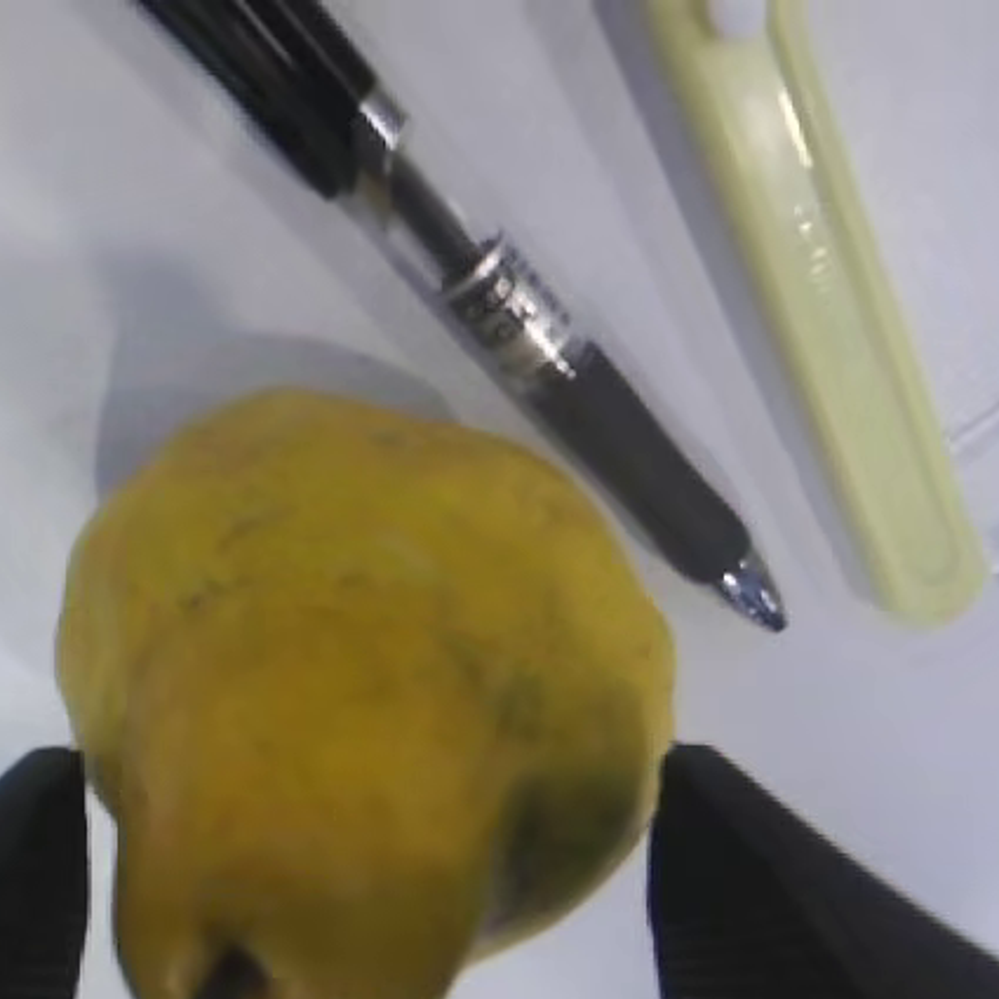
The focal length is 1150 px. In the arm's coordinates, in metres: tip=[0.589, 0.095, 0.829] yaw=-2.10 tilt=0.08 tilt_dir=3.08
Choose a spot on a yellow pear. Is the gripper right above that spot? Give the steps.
Yellow pear: pixel (365, 652)
Where the gripper would land: (371, 830)
Gap right in the image ≈ -0.002 m
Gap up in the image ≈ 0.025 m
Image right, in the arm's axes = (cos(yaw), sin(yaw)) = (cos(-2.10), sin(-2.10)) = (-0.505, -0.863)
Image up, in the arm's axes = (-sin(yaw), cos(yaw)) = (0.863, -0.505)
Move = gap right × image right + gap up × image up = -0.002 × (-0.505, -0.863) + 0.025 × (0.863, -0.505) = (0.023, -0.011) m
Target = tip + move = (0.589, 0.095) + (0.023, -0.011) = (0.612, 0.084) m
Length of the move = √(0.023² + (-0.011)²) = 0.025 m
Lined up (within 0.02 m)? 0.025 ≥ 0.02, so no
